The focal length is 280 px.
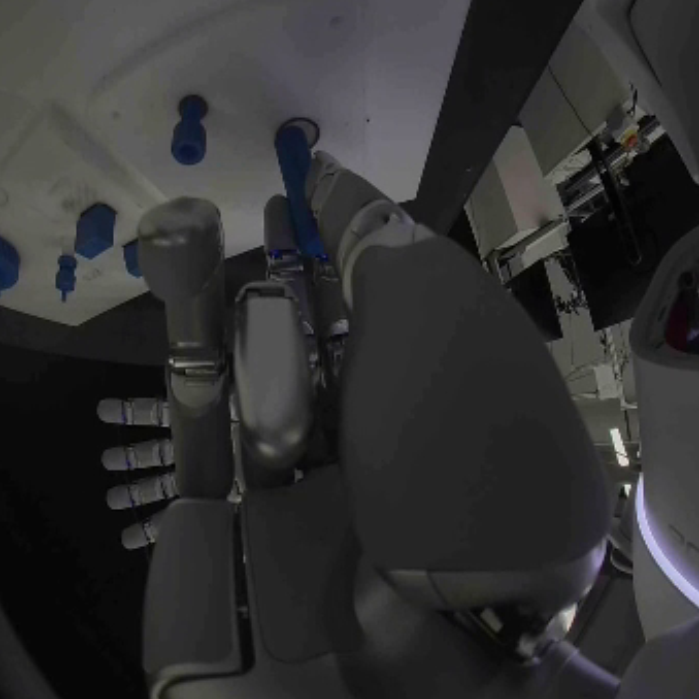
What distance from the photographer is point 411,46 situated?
9.0cm

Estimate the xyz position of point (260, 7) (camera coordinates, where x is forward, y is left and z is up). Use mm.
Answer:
(61, 34, 89)

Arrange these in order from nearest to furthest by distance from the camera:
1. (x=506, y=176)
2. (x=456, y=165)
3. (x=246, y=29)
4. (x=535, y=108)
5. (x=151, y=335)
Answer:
(x=246, y=29) → (x=456, y=165) → (x=151, y=335) → (x=535, y=108) → (x=506, y=176)

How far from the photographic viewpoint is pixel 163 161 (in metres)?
0.11

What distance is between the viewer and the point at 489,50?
0.10 meters

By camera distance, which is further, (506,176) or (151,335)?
(506,176)

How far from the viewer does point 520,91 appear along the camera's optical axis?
0.12 metres

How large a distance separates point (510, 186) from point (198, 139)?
1.47 metres

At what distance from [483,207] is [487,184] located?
0.350 ft

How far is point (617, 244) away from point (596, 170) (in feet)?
0.76

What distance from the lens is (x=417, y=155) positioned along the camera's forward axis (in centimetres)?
17.1

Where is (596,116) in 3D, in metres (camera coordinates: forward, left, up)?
(0.496, -0.751, 0.545)

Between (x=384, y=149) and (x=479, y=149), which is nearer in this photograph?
(x=384, y=149)

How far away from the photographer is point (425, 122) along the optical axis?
141 mm

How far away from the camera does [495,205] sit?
1.20m

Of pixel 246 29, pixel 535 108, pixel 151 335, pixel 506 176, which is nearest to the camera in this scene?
pixel 246 29

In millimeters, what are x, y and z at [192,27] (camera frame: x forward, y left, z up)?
(59, 57, 83)

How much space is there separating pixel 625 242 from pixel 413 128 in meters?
1.01

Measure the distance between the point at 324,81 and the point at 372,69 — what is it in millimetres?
24

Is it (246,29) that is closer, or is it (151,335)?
(246,29)

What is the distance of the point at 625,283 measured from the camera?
2.160 ft

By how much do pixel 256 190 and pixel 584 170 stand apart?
1234 millimetres

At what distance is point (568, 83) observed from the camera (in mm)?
549
